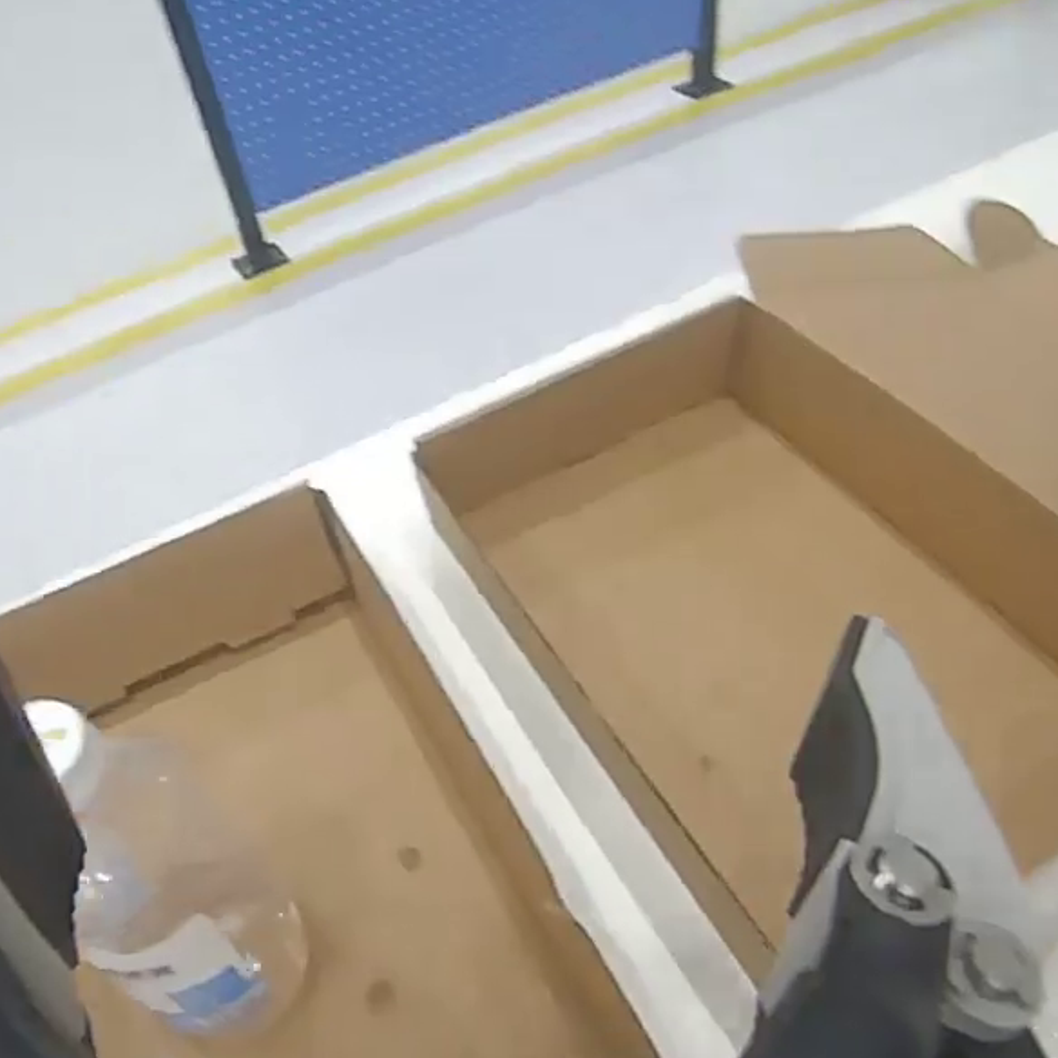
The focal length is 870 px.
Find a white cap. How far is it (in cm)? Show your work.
Pixel: (78, 738)
Opposite edges: (48, 700), (94, 789)
Size in the image = sqrt((94 - 48)**2 + (789 - 700)**2) = 100 px
Actual size ~ 2.7 cm
Depth = focal length * actual size / size in the image = 870 * 2.7 / 100 = 23.5 cm
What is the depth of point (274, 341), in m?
2.118
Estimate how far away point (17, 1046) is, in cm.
7.0
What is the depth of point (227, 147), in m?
2.203
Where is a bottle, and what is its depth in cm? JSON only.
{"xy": [174, 912], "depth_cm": 25.9}
